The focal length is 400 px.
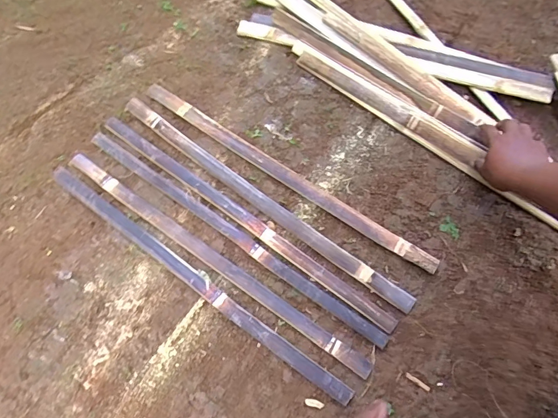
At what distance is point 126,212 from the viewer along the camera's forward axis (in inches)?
28.32

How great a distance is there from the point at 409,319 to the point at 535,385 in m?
0.21

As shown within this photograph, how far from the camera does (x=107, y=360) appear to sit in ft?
2.10

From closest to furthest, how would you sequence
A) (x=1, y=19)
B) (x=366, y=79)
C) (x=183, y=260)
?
(x=183, y=260), (x=366, y=79), (x=1, y=19)

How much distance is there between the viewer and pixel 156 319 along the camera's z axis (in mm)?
662

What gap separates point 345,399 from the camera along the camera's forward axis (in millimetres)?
606

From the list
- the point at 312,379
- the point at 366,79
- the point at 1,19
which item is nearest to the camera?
the point at 312,379

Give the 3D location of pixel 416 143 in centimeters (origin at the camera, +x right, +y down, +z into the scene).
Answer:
(26.4, -12.6, 76.1)

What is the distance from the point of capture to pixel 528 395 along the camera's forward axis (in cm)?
61.7

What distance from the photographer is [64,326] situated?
0.66 metres

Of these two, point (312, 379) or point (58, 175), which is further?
point (58, 175)

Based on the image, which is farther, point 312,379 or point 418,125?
point 418,125

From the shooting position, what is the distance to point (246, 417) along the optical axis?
60.5 cm

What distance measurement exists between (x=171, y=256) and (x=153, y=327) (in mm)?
121

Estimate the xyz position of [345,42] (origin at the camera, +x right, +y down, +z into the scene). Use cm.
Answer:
(13.6, -34.2, 81.5)

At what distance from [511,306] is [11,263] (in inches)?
34.07

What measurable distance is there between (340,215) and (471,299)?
0.26 meters

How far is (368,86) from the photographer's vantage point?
0.78m

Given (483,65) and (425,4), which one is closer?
(483,65)

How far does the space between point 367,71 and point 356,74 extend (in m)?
0.02

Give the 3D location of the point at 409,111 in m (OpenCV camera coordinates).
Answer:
(0.248, -0.185, 0.752)

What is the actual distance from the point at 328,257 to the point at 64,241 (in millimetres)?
473

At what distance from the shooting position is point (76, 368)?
63.5cm
